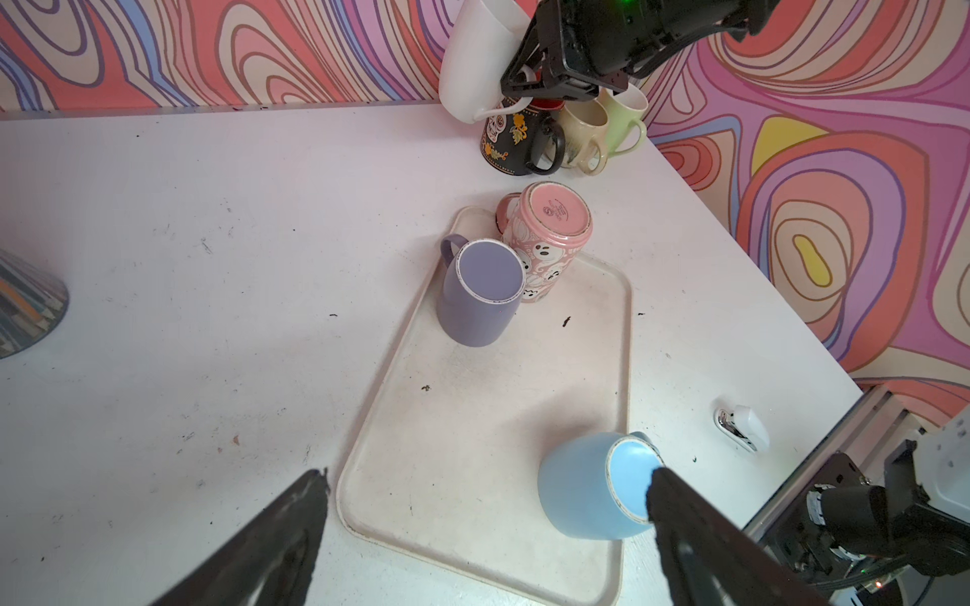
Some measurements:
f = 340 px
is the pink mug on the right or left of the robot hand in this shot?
Right
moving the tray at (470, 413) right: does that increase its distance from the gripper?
No
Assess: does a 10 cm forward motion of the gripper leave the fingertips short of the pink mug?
Yes
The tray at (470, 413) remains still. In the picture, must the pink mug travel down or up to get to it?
Down
